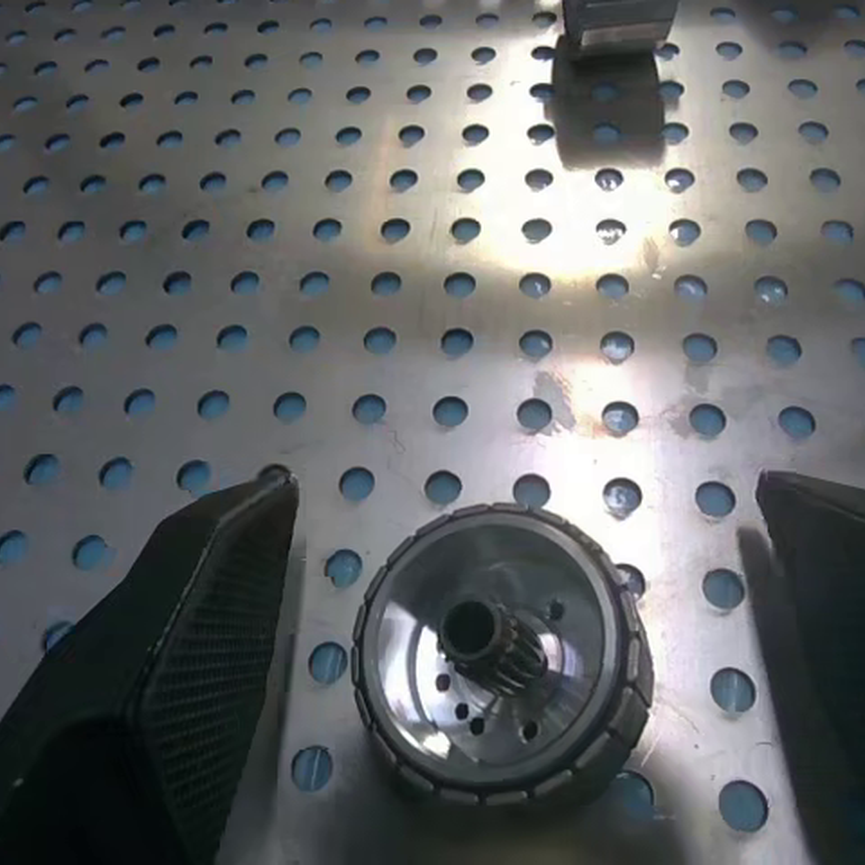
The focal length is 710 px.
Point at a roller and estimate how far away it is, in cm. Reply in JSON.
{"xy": [500, 674], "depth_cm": 7.9}
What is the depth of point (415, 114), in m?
0.163
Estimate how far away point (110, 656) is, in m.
0.061
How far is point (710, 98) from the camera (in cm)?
15.9
